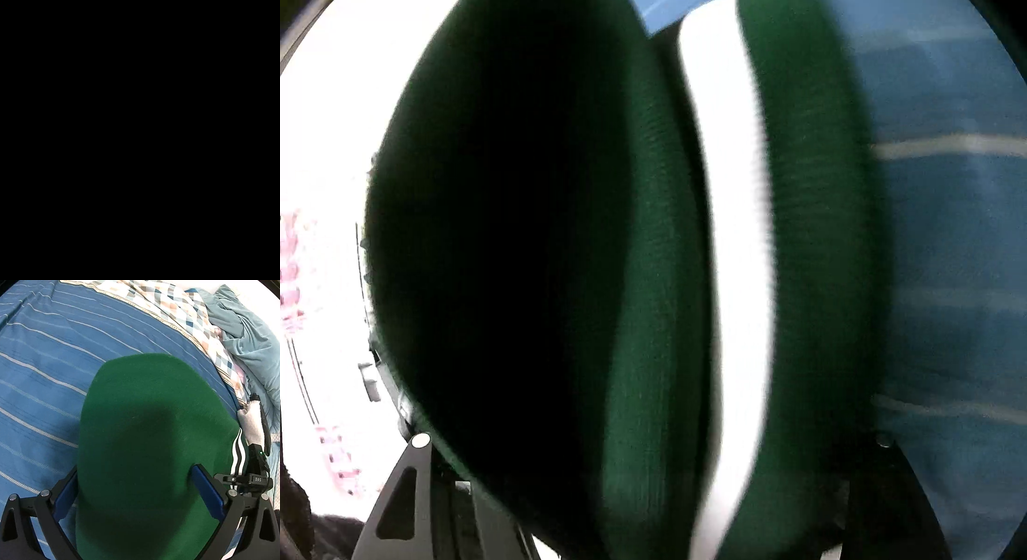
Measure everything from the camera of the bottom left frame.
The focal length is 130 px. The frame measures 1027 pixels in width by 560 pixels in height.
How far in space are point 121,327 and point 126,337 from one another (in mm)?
34

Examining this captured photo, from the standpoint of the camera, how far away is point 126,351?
211 mm

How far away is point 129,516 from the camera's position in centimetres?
8.3

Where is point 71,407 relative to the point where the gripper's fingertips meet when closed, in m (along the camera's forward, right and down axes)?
(0.012, -0.076, -0.057)

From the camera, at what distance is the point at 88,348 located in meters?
0.17

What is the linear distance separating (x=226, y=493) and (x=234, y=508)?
1.5 centimetres

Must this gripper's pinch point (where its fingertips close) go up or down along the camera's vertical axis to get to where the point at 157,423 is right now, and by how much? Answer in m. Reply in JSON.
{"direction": "up", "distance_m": 0.039}

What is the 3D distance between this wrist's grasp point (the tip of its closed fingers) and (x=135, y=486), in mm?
41

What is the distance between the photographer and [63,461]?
0.12 m

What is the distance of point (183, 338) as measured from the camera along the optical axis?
349mm

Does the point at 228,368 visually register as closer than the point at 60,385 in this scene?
No

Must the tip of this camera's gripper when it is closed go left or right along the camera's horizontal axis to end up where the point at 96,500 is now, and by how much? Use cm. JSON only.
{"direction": "left", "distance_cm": 2.8}

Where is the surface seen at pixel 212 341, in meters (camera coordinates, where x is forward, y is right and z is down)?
(0.411, 0.294, -0.323)

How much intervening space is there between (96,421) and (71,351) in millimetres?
141

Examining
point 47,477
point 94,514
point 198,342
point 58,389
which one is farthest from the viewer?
point 198,342

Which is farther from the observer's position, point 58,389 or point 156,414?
point 58,389

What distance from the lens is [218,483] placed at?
0.07 metres

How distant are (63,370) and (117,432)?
0.13 meters

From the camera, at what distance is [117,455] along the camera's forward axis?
8.7 cm

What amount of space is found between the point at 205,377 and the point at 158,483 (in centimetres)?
35.5

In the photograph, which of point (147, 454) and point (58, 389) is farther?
point (58, 389)

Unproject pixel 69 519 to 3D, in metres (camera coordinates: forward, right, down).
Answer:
(0.101, -0.078, 0.110)

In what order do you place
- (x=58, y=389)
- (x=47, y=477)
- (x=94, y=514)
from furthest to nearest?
(x=58, y=389), (x=47, y=477), (x=94, y=514)

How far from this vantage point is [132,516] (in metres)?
0.08

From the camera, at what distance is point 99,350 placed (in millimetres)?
183

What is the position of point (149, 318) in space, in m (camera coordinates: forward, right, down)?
(0.294, 0.029, -0.285)

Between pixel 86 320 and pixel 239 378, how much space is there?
2.082ft
